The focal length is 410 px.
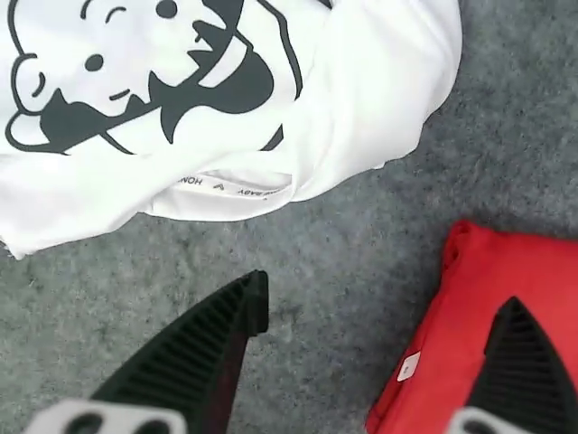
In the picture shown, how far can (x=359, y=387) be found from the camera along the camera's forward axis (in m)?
0.267

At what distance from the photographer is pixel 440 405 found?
247 mm

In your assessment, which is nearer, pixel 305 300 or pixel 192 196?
pixel 192 196

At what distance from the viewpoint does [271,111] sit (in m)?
0.200

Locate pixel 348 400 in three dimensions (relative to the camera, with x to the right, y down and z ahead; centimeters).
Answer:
(3.3, 12.0, 26.9)

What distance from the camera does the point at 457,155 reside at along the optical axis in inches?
9.07

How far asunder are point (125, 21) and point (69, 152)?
7.0cm

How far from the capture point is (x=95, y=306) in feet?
0.784

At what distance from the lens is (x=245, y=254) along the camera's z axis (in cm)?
23.7

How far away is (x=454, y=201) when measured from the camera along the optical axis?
23.8 centimetres

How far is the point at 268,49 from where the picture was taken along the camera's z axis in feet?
0.655

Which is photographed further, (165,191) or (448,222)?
(448,222)

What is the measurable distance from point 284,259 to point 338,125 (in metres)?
0.087

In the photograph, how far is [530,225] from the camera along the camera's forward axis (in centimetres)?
24.5

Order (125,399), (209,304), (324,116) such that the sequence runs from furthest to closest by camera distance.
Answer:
(324,116)
(209,304)
(125,399)

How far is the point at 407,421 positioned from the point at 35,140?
259mm

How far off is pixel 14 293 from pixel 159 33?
0.167 meters

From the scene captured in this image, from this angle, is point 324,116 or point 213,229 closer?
point 324,116

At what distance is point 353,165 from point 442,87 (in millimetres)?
60

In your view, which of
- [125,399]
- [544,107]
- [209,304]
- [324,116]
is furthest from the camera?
[544,107]

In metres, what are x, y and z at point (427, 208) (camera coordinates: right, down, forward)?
(0.076, -0.005, 0.238)

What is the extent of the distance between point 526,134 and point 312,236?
134 mm

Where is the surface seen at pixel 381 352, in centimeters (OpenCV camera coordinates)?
(5.4, 8.6, 26.1)
